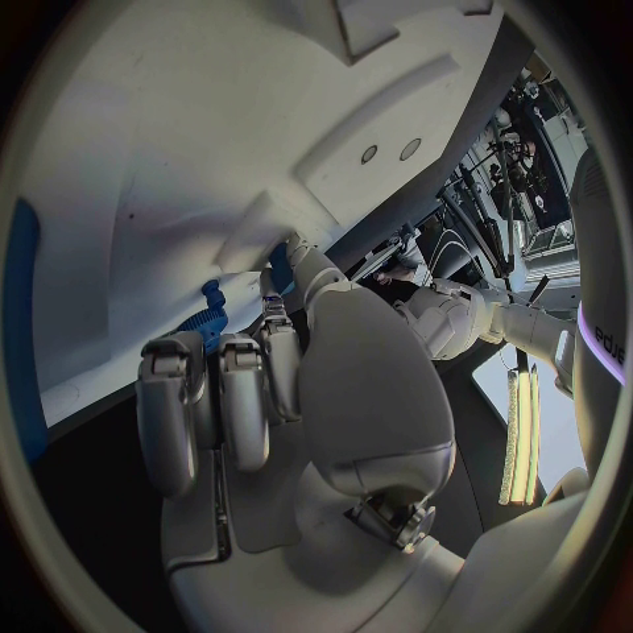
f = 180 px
Of the spot at pixel x=347, y=187 and the spot at pixel x=195, y=323, which one is farther from the camera?
A) the spot at pixel x=347, y=187
B) the spot at pixel x=195, y=323
B

Of the spot at pixel x=310, y=214 and the spot at pixel x=227, y=197, which one is farther from the camera?
A) the spot at pixel x=227, y=197
B) the spot at pixel x=310, y=214
B

Of the spot at pixel x=231, y=292 and the spot at pixel x=187, y=280, which one is farther from the camera?
A) the spot at pixel x=231, y=292
B) the spot at pixel x=187, y=280
A

I want to know how far the spot at pixel x=178, y=293 is from the camera.
A) 9.7 centimetres
B) 5.0 centimetres
A

The spot at pixel x=178, y=293 and the spot at pixel x=231, y=292: distance?
A) 8.8 centimetres
B) 6.1 centimetres
B

Distance from the spot at pixel x=187, y=280 to the spot at pixel x=195, y=323?
A) 2.6 centimetres
B) 5.0 centimetres
B

